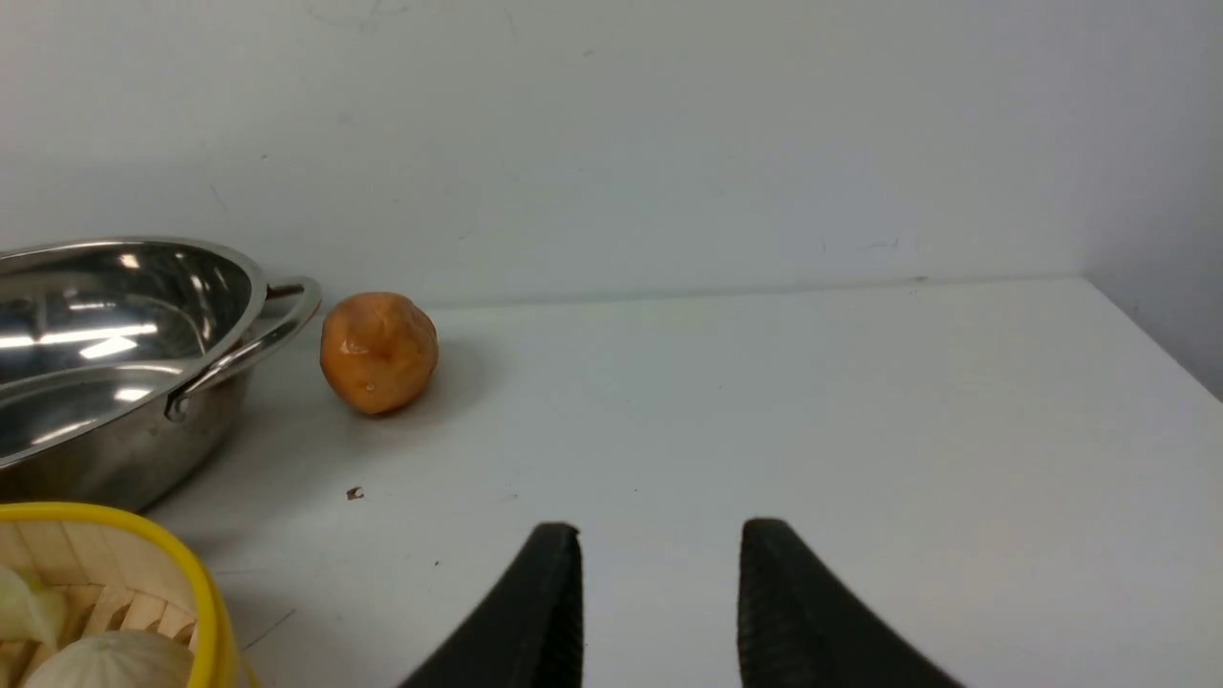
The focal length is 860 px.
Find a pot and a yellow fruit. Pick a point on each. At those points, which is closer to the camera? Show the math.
Pot: pixel (134, 347), depth: about 54.5 cm
Yellow fruit: pixel (379, 335), depth: about 45.6 cm
Compare the depths: 45.6 < 54.5
Closer: yellow fruit
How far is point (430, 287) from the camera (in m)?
0.600
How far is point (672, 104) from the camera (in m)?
0.535
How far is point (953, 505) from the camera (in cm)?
39.1
